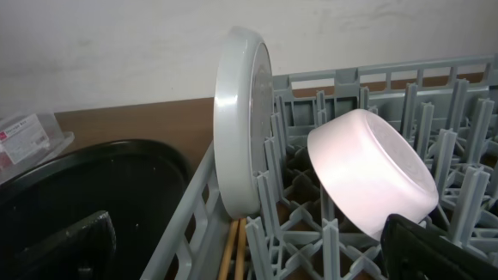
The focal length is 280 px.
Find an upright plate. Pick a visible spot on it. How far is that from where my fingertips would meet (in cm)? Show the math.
Where the fingertips would meet: pixel (243, 226), depth ≈ 9.5 cm
Upright plate: pixel (242, 117), depth ≈ 21.2 cm
Ahead = object depth - fingertip depth = 21.2 - 9.5 = 11.7 cm
Right of the fingertips ≈ -0.1 cm
Down from the fingertips ≈ -4.0 cm
Total distance = sqrt(ahead^2 + right^2 + down^2) = sqrt(11.7^2 + (-0.1)^2 + (-4.0)^2) = 12.4 cm
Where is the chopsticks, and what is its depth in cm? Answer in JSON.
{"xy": [229, 246], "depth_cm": 26.9}
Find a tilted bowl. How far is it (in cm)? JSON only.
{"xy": [371, 173], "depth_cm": 20.6}
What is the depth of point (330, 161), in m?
0.222
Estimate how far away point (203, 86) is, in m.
0.669
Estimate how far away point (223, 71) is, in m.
0.220
